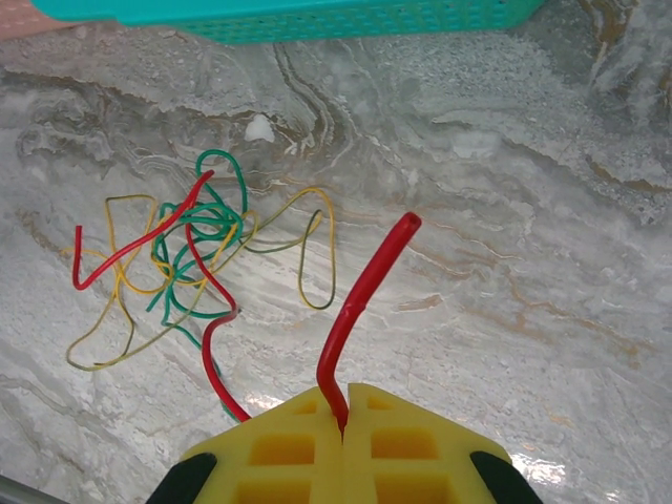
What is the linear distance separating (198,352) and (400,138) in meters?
0.191

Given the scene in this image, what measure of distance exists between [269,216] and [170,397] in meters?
0.146

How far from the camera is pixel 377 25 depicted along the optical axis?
215 millimetres

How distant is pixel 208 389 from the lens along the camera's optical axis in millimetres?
275

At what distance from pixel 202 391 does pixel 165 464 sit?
63 millimetres

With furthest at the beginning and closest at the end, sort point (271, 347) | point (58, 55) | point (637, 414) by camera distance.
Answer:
point (58, 55), point (271, 347), point (637, 414)

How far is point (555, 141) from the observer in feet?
0.688

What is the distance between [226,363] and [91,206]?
0.161 meters

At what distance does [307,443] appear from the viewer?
0.071m

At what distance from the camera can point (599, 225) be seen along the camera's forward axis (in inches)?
8.02

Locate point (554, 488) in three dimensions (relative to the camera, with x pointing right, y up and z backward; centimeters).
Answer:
(11.2, -12.2, -20.9)

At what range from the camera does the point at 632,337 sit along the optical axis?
0.652ft

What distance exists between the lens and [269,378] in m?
0.261

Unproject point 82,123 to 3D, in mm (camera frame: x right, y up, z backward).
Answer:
(-196, 99, -312)

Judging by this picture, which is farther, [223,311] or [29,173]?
[29,173]

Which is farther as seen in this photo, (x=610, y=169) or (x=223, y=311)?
(x=223, y=311)

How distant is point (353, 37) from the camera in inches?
9.48
